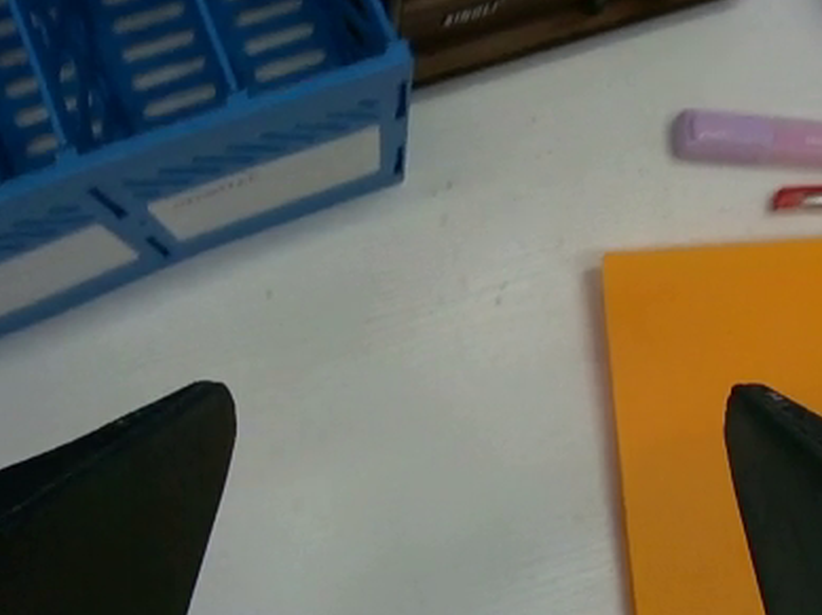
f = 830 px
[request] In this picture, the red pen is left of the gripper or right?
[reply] Right
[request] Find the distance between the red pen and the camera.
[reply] 40.0 cm
